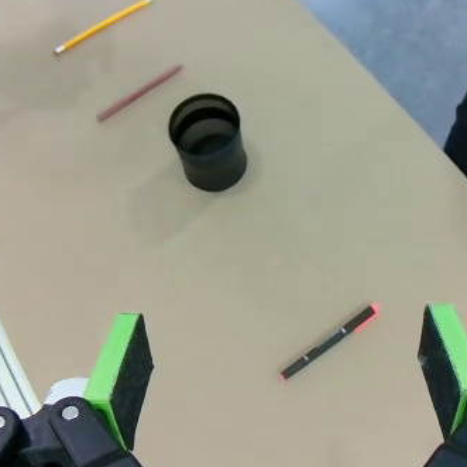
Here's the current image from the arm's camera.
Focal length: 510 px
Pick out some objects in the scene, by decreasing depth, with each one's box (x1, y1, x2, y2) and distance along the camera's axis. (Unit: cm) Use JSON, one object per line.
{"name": "black cup", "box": [168, 93, 247, 192], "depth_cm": 61.4}
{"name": "black marker pen", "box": [281, 303, 380, 381], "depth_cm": 56.2}

